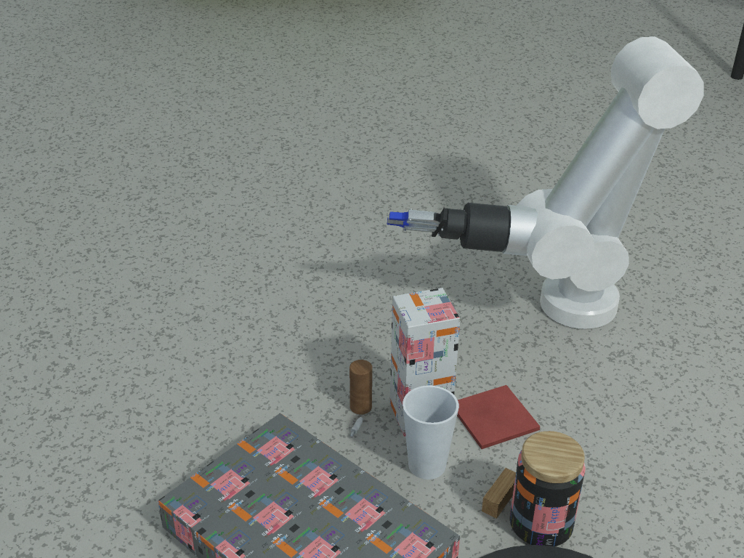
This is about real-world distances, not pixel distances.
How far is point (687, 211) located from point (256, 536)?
1.084 meters

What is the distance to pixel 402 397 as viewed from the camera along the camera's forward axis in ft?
4.271

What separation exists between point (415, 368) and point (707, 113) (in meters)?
1.216

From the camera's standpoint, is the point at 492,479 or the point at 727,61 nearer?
the point at 492,479

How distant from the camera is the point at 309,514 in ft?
3.776

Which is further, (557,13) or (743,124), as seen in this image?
(557,13)

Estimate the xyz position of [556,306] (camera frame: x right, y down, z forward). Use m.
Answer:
(0.292, 0.043, 1.515)

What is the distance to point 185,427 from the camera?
133.8 centimetres

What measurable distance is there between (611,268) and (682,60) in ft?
1.077

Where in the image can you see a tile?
(495, 417)

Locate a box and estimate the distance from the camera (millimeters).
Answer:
(422, 345), 1237 millimeters

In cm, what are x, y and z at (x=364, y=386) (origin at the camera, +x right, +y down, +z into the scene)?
(-1.1, 14.8, 132.9)

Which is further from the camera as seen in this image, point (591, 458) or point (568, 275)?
point (568, 275)

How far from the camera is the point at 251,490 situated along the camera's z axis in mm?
1181

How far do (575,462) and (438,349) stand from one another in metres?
0.234

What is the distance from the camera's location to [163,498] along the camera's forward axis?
1170 mm

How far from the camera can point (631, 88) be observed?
4.327 feet

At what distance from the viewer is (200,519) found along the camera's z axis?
1144mm

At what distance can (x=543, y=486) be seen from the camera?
111.1cm
